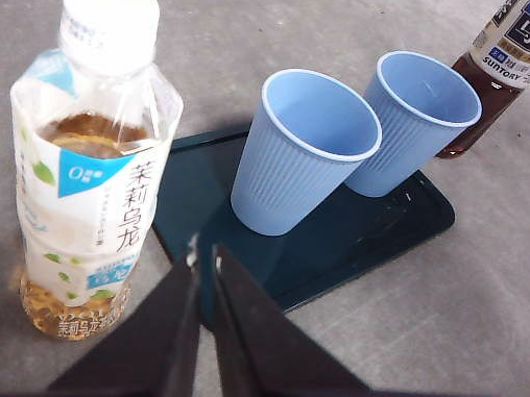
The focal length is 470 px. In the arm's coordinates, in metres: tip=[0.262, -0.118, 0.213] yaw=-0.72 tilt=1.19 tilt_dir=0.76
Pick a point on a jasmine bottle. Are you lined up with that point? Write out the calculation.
Jasmine bottle: pixel (95, 156)
Where the gripper would land if lowered vertically: below the image
Error right in the image ≈ -0.036 m
Error up in the image ≈ 0.044 m
Image right, in the arm's axes = (cos(yaw), sin(yaw)) = (cos(-0.72), sin(-0.72)) = (0.752, -0.659)
Image up, in the arm's axes = (-sin(yaw), cos(yaw)) = (0.659, 0.752)
Move = error right × image right + error up × image up = -0.036 × (0.752, -0.659) + 0.044 × (0.659, 0.752) = (0.002, 0.057) m
Target = tip + move = (0.262, -0.118) + (0.002, 0.057) = (0.264, -0.061) m
Length of the move = √(0.002² + 0.057²) = 0.057 m
Lined up (within 0.02 m)? 0.057 ≥ 0.02, so no
